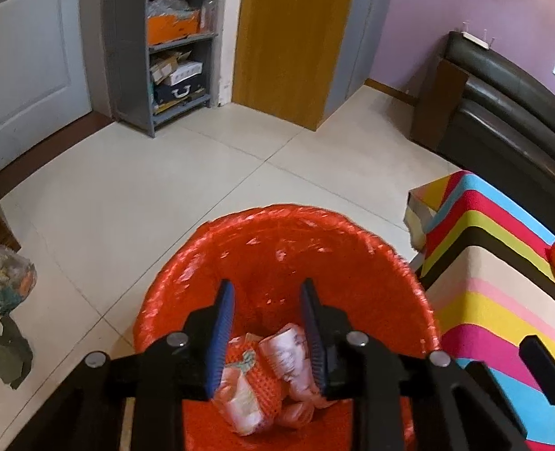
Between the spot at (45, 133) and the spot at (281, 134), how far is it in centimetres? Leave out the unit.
121.5
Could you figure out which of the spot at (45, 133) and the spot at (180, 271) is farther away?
spot at (45, 133)
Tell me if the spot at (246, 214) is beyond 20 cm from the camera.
yep
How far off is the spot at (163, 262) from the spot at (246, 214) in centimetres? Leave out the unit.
52.9
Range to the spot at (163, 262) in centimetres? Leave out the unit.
70.8
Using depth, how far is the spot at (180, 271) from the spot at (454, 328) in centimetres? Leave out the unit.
29.1
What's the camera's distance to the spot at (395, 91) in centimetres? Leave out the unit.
196.6
